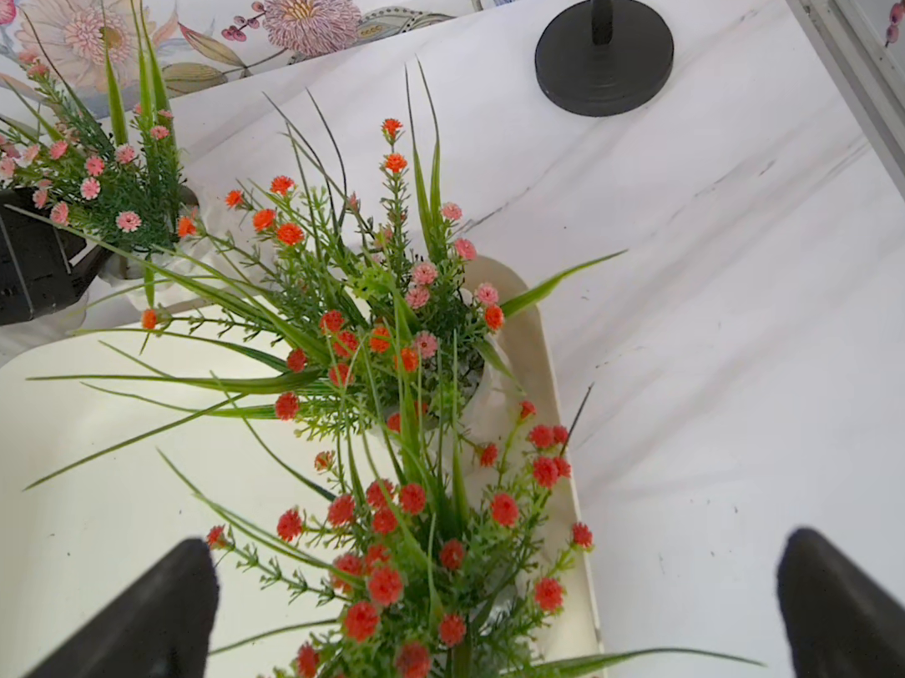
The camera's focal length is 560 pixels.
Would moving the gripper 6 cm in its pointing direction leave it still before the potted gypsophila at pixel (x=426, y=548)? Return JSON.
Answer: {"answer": true}
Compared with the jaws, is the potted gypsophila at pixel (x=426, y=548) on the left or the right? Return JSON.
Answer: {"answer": "left"}
